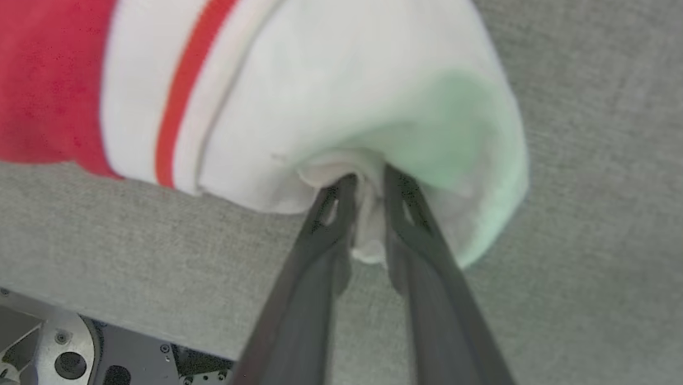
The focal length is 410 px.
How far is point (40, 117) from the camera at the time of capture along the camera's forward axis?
0.339 ft

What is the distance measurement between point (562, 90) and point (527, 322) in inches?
2.81

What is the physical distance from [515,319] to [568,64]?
0.08 meters

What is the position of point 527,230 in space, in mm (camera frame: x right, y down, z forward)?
(55, 11, 116)

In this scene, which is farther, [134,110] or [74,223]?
[74,223]

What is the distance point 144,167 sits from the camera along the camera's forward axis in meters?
0.10

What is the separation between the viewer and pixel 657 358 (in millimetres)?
127

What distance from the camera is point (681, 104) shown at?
103mm

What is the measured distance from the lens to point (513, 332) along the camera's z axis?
12.7 cm

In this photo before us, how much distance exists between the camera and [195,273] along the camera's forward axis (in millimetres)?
126

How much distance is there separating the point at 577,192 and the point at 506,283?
0.03 meters

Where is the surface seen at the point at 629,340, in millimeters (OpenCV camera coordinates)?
(92, 47, 126)

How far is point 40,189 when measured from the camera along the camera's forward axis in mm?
122

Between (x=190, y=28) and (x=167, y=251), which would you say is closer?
(x=190, y=28)

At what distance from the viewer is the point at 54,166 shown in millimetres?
119

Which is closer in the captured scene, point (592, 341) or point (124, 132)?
point (124, 132)

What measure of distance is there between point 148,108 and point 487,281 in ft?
0.34
